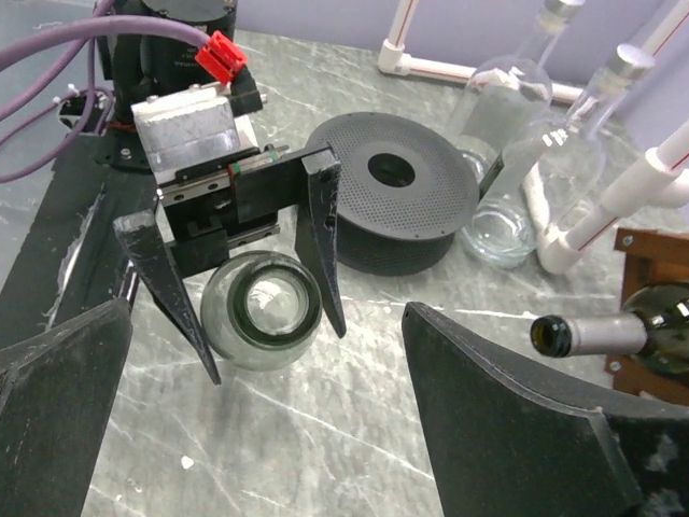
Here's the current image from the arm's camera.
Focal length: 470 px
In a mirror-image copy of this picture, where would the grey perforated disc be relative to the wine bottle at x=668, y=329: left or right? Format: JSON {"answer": "right"}
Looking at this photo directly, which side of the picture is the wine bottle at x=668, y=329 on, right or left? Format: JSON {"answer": "right"}
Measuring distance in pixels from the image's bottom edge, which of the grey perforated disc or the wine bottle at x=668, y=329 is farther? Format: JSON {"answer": "the grey perforated disc"}
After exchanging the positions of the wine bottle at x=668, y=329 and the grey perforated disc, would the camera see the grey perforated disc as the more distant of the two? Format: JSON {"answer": "no"}
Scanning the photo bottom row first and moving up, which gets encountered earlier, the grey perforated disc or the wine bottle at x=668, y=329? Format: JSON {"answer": "the wine bottle"}
